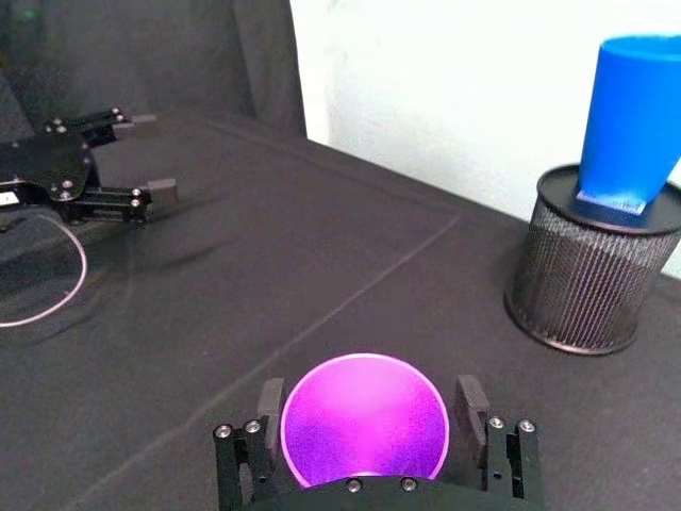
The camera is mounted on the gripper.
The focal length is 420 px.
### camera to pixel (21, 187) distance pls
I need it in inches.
Looks like 10.9 inches.

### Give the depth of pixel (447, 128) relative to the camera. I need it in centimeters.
About 75.1 centimeters.

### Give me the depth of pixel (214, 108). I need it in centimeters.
The depth is 75.9 centimeters.

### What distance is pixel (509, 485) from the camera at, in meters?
Roughly 0.117 meters.

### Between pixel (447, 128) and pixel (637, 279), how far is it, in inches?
About 22.4 inches apart.

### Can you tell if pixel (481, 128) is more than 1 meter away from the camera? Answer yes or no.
no

